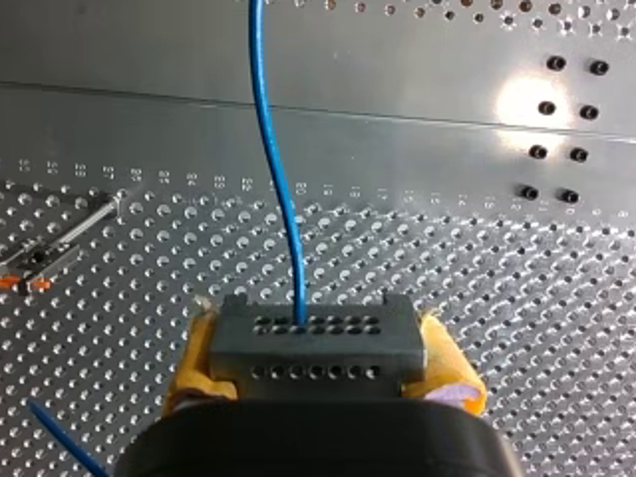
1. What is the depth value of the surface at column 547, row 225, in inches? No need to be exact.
18
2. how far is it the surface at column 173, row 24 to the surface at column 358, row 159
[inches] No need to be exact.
6
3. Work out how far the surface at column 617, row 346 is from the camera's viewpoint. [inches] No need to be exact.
19
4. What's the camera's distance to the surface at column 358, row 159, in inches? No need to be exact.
17
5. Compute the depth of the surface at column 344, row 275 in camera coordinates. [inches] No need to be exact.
18
